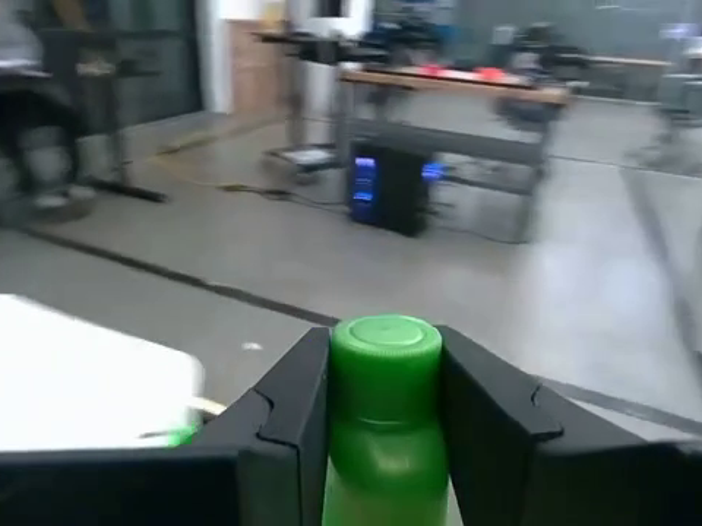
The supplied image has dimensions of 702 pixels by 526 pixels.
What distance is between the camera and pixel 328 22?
10.407 ft

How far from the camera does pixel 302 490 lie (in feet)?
0.202

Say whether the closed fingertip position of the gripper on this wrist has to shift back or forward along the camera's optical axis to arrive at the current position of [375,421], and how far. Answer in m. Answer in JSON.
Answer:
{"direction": "back", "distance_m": 0.019}

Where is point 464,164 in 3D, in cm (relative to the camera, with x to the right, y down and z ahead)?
(73.7, -64.4, 310.7)

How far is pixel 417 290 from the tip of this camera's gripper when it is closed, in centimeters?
218.9

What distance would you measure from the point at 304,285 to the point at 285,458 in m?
2.192

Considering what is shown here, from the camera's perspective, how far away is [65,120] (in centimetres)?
267.1

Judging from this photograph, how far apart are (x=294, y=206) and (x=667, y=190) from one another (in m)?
3.079

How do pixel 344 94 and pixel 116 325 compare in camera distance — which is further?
pixel 344 94

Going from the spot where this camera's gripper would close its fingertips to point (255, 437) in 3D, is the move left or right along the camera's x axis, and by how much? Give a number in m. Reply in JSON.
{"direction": "left", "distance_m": 0.020}

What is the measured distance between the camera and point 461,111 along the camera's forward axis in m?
3.607

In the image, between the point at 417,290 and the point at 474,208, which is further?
the point at 474,208

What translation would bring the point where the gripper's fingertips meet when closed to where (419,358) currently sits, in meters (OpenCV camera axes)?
(0.004, -0.001, -0.022)

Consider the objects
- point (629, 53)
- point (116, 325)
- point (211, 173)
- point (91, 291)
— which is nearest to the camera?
point (116, 325)

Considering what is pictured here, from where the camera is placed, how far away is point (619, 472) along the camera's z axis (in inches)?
1.72

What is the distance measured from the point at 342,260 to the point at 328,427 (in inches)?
94.23

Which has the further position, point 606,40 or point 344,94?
point 606,40

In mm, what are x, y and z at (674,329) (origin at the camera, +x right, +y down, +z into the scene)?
(1446, 297, 2129)

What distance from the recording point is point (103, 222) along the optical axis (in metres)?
2.720

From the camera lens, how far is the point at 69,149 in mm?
2855

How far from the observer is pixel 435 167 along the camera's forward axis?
2651 millimetres

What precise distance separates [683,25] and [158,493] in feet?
18.033

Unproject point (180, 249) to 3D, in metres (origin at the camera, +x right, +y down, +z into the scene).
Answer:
(-0.899, -0.074, 2.482)

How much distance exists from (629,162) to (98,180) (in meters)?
4.553

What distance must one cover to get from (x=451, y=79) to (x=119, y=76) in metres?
1.887

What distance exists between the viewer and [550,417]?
0.065 metres

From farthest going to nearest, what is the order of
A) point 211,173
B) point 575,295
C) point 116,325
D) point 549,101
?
point 211,173, point 549,101, point 575,295, point 116,325
